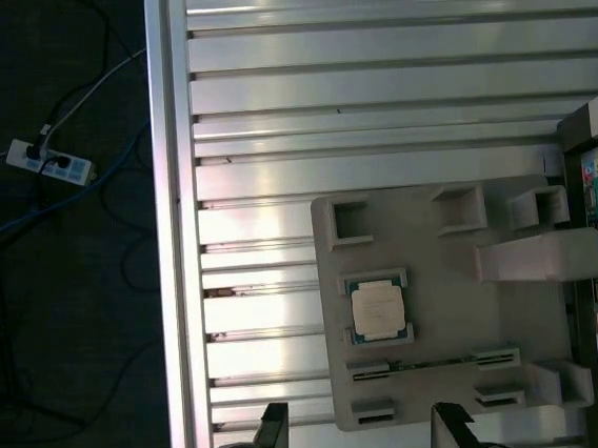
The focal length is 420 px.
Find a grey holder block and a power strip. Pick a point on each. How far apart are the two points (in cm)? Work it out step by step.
Grey holder block: at (541, 205), depth ≈ 35.7 cm
Power strip: at (78, 172), depth ≈ 117.7 cm
Offset across the image ≈ 93.1 cm
Depth offset = 117.7 - 35.7 = 82.0 cm
Straight-line distance = √(offset across the image² + depth offset²) = √(93.1² + 82.0²) = 124.1 cm
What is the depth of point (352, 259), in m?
0.368
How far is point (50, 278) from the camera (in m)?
1.167
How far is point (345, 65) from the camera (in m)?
0.384
